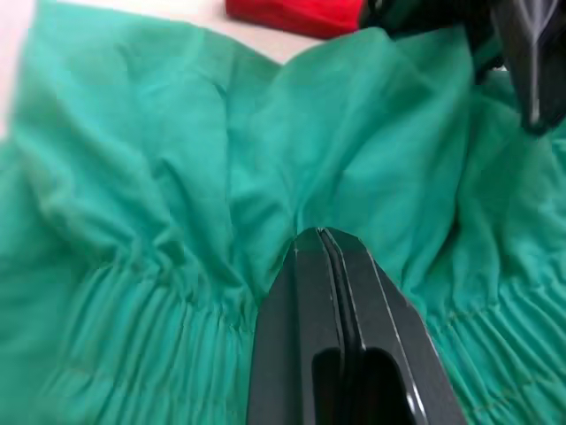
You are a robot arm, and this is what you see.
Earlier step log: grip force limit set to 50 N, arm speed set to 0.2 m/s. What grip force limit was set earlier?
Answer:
The grip force limit was set to 50 N.
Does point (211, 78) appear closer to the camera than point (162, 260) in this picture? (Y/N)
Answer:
N
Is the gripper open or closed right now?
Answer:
It looks closed, with the two black jaws together and only a thin seam between them.
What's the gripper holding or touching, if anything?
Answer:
Looks like green gathered fabric
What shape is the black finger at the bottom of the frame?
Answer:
It's a long wedge that narrows toward a blunt tip.
